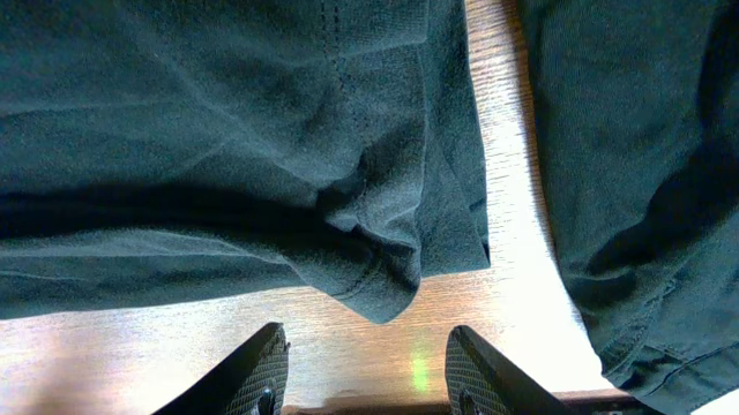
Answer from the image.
Alignment to the dark garment @ (291, 166), two components please: lateral and vertical. (in cm)
2.7 centimetres left; 2.9 centimetres up.
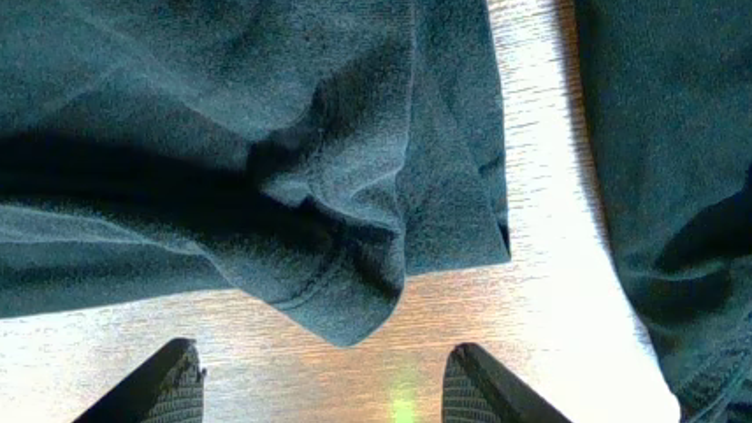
Alignment to the dark garment @ (278, 76), two components please: lateral and vertical. (in cm)
1.0 centimetres left; 3.6 centimetres up.
